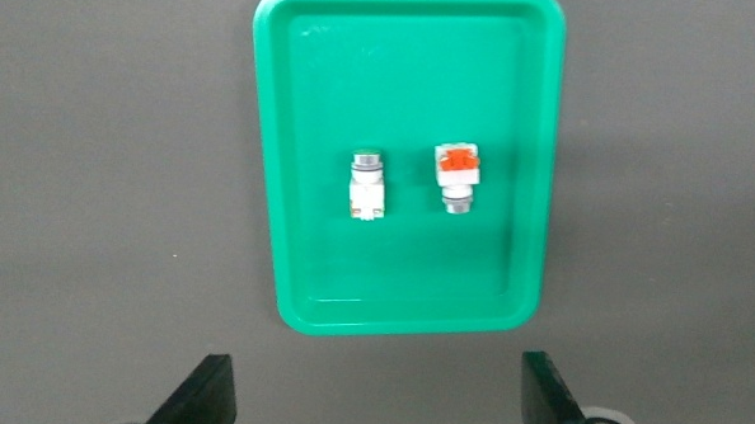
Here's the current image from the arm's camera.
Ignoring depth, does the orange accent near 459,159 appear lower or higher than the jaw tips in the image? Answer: In the image, the orange accent near 459,159 appears higher than the jaw tips.
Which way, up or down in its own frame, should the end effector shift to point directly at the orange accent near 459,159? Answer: It's up.
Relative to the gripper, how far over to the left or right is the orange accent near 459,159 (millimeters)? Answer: About 54 mm right, I think.
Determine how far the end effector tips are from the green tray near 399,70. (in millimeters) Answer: Roughly 340 mm.
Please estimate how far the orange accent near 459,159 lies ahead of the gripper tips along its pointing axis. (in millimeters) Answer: Something like 295 mm.
